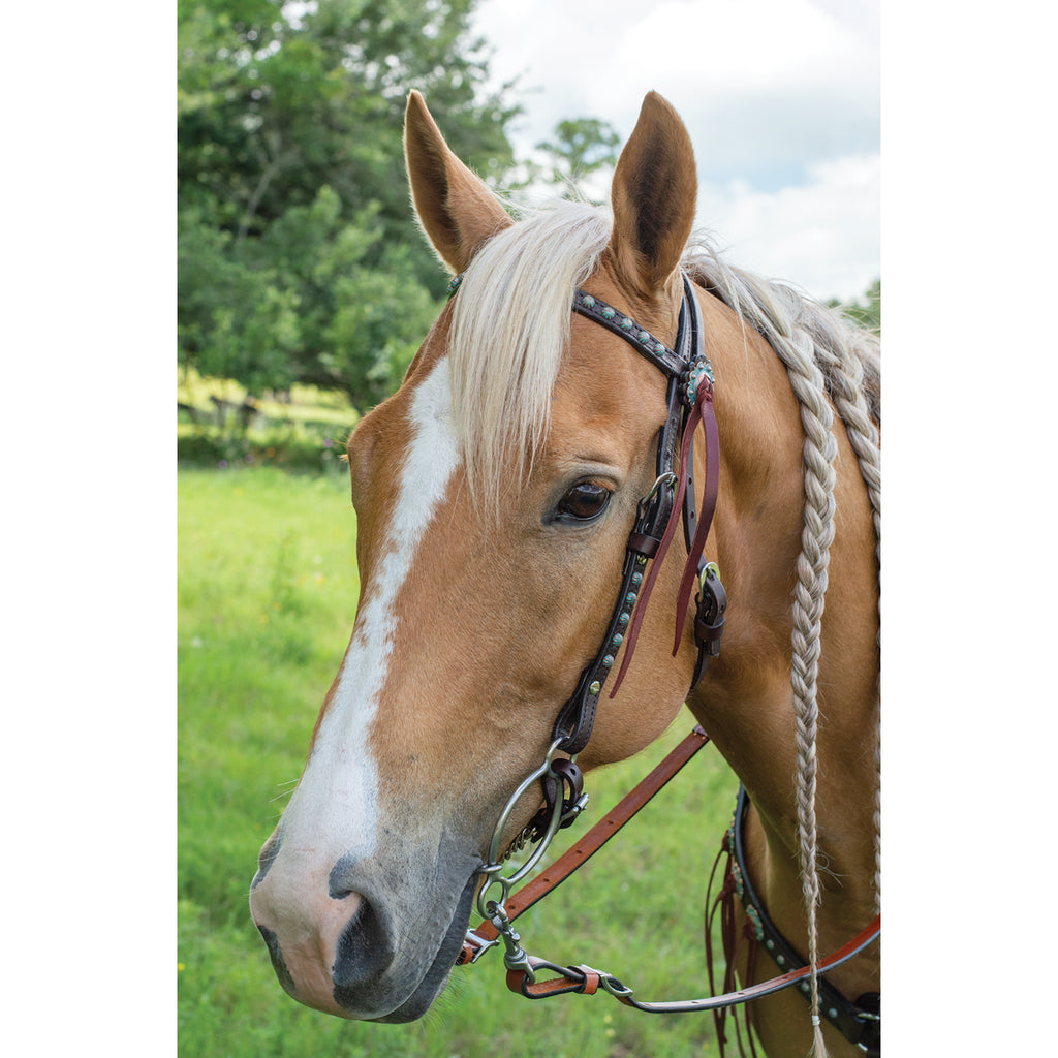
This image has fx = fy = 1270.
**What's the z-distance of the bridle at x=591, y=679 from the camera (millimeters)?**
About 906 mm.

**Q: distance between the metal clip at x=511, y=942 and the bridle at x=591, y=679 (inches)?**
I'd say 8.8 in.

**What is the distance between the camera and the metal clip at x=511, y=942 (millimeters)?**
965 mm or so.

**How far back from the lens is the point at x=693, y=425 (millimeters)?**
About 930 mm.

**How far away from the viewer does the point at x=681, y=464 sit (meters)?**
The point at x=681, y=464 sits about 0.923 m away.

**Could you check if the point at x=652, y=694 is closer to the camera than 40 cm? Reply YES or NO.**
NO

